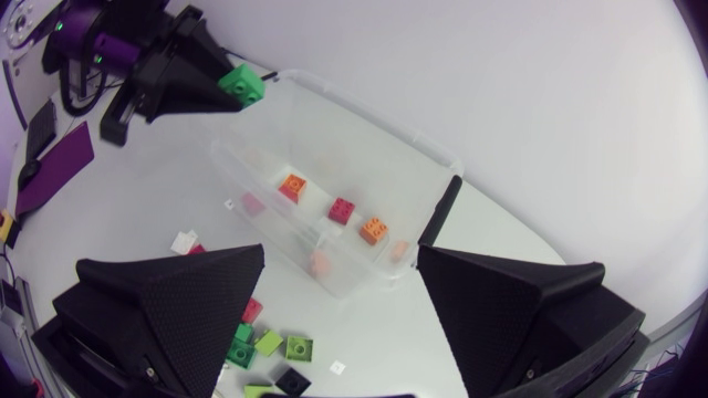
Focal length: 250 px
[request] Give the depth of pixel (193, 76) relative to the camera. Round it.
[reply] That's 14 cm.
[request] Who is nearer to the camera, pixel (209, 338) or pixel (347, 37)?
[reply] Pixel (209, 338) sits closer.
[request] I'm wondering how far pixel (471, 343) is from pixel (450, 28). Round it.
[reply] Approximately 49 cm.
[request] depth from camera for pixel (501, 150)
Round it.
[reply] 45 cm.
